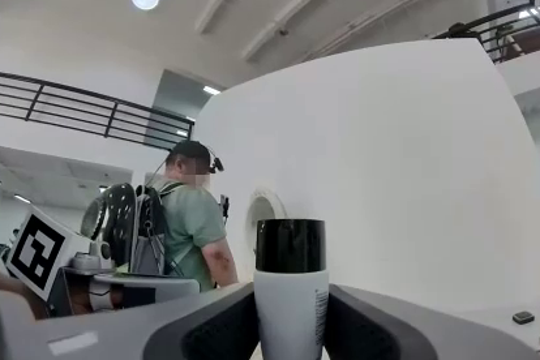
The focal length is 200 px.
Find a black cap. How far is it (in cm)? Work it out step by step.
Location: (288, 244)
Edges: (290, 219), (290, 273)
Span in pixels = 273 - 219 = 54 px
True span ~ 2.3 cm
Distance = focal length * true span / span in pixels = 200 * 2.3 / 54 = 8.5 cm
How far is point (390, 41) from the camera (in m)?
4.033
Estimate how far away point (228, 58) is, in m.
4.524
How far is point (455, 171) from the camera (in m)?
0.716
